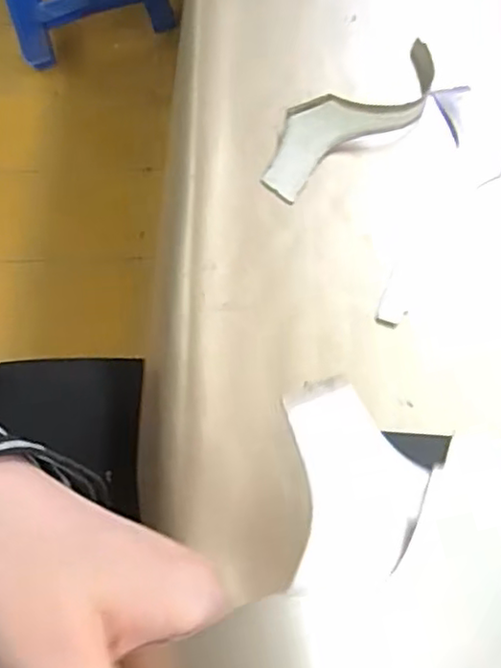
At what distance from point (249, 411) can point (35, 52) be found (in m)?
1.153

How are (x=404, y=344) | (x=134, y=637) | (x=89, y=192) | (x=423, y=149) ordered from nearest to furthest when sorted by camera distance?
(x=134, y=637)
(x=404, y=344)
(x=423, y=149)
(x=89, y=192)

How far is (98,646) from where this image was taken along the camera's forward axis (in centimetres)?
20.2

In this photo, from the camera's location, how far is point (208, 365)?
384mm

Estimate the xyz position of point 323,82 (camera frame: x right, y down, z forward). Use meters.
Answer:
(0.053, -0.185, 0.455)

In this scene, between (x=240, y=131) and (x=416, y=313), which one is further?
(x=240, y=131)

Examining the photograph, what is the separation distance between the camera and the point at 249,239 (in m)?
0.413

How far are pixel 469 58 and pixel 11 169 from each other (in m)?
1.008

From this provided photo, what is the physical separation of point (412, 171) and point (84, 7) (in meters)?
1.047

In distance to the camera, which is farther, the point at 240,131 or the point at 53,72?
the point at 53,72

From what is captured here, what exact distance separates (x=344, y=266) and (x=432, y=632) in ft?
0.774

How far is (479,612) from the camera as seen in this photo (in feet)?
0.712

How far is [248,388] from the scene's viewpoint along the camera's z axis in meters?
0.373

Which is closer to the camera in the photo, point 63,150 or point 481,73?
point 481,73

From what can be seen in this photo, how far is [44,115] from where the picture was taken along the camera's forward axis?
1.260m

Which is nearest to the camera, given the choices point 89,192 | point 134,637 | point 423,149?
point 134,637

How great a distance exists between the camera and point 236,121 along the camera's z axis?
1.454 ft

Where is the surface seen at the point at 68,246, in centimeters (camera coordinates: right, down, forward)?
(-32.6, -16.1, 118.7)

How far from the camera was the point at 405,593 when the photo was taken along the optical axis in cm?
21.5

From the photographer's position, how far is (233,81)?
45.3cm

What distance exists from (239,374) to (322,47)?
0.837 feet

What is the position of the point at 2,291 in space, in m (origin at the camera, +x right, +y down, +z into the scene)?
(-0.435, -0.079, 1.182)

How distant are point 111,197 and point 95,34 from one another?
1.131 feet
